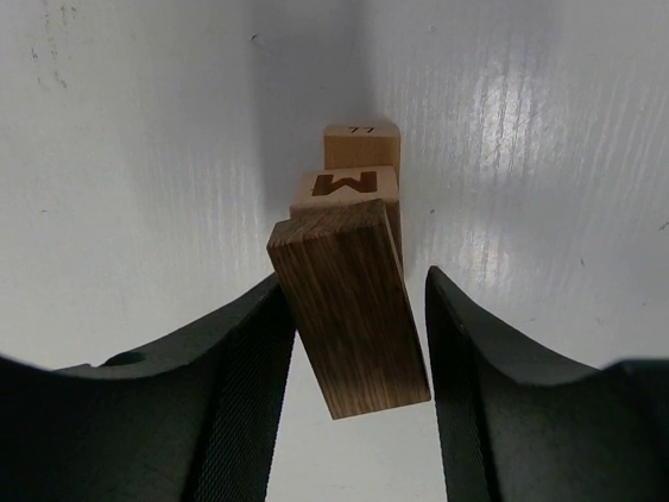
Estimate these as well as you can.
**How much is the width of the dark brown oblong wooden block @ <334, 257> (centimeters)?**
~2.9 centimeters

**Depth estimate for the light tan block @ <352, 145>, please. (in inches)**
~5.9 inches

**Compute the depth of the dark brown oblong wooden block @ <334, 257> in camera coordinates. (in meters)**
~0.112 meters

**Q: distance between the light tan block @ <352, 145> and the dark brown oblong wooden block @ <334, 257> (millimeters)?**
~50 millimeters

